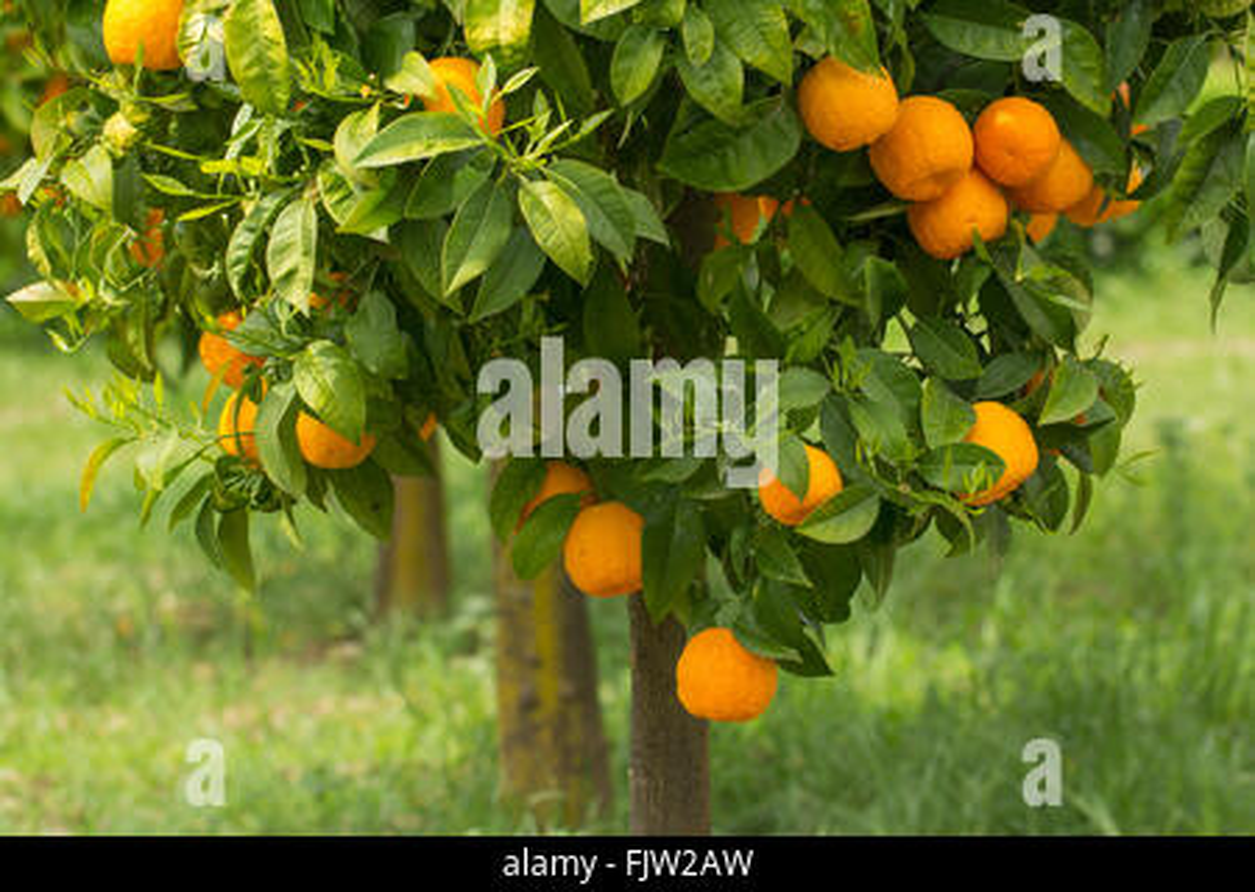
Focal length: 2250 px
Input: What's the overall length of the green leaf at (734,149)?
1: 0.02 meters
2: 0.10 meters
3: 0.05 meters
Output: 2
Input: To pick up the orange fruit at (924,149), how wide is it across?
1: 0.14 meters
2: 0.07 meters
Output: 2
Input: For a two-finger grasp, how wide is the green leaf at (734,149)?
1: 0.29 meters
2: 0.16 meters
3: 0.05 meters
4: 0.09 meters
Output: 3
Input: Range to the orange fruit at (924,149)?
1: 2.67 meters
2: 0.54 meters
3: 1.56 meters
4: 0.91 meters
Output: 3
